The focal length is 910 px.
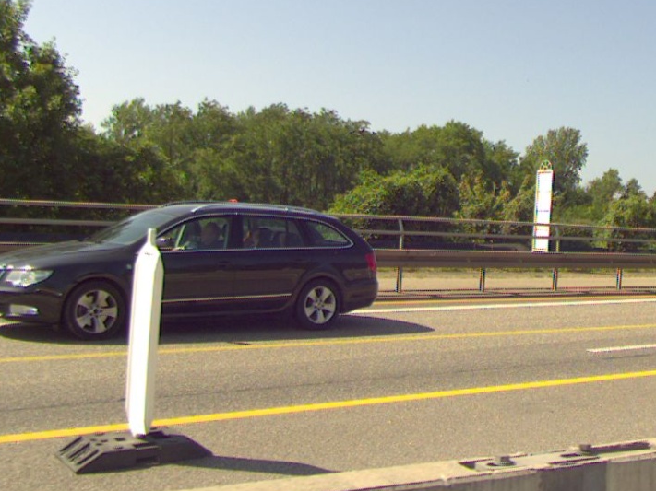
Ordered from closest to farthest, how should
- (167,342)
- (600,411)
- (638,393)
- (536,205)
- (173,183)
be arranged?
(600,411)
(638,393)
(167,342)
(173,183)
(536,205)

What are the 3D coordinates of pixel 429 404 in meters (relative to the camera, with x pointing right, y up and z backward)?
(0.83, -1.24, -7.28)

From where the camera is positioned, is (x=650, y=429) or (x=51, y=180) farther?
(x=51, y=180)

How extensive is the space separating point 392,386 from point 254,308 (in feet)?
10.7

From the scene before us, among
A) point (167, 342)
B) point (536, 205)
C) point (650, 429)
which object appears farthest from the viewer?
point (536, 205)

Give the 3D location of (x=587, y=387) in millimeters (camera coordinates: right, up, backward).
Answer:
(2384, -1254, -8145)

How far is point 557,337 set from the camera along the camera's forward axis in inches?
445

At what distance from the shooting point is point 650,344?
10935 millimetres

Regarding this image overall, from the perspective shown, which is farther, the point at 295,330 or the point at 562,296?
the point at 562,296

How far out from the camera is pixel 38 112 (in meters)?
17.3

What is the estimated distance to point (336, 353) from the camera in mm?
9562

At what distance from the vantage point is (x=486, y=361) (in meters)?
9.23

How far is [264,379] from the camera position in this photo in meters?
8.02

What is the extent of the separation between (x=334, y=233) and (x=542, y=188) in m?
12.7

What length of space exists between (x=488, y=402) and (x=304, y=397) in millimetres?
1535

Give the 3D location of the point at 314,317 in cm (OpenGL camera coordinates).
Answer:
(-15, -92, -1206)

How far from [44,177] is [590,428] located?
1358 cm

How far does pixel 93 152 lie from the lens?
19.1 meters

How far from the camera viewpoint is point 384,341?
10.3 metres

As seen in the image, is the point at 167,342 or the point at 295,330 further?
the point at 295,330

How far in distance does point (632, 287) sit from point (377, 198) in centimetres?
641

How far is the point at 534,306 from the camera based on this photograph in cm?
1488

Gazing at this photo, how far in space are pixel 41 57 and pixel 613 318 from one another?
473 inches
